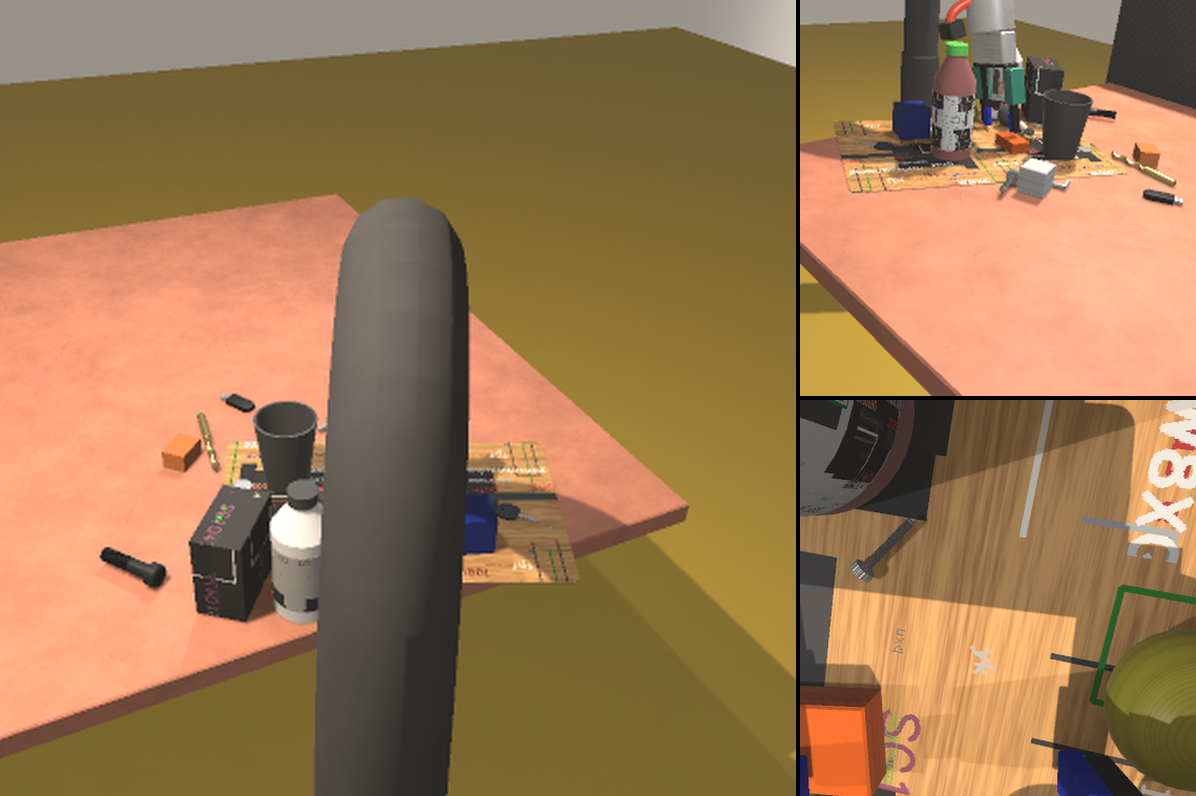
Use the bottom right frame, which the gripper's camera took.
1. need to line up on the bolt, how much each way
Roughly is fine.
Needs 2 centimeters to the left and 6 centimeters up to point at the bolt.
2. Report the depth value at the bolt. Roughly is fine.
15 centimeters.
